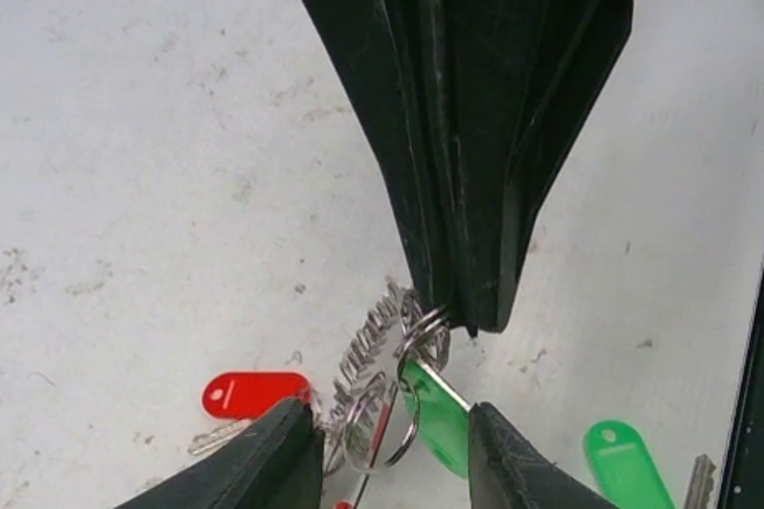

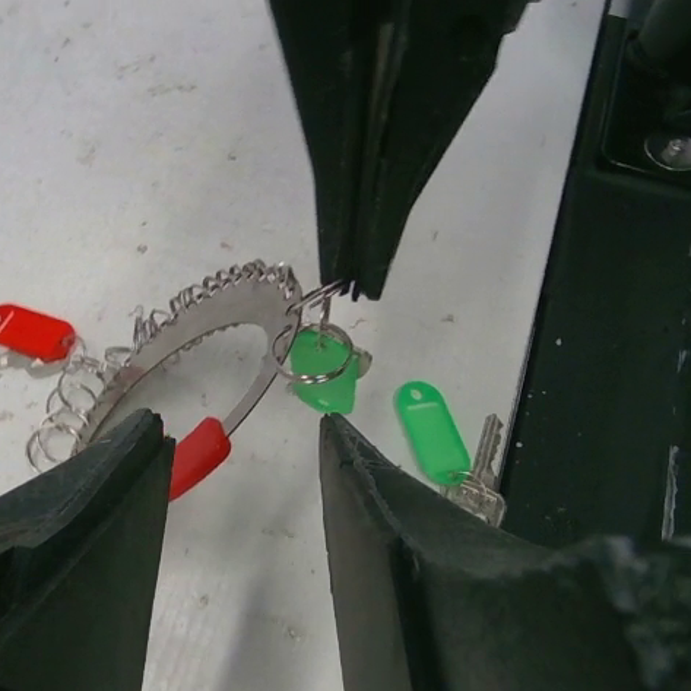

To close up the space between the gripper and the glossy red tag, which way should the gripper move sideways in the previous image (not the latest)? left
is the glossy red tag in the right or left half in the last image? left
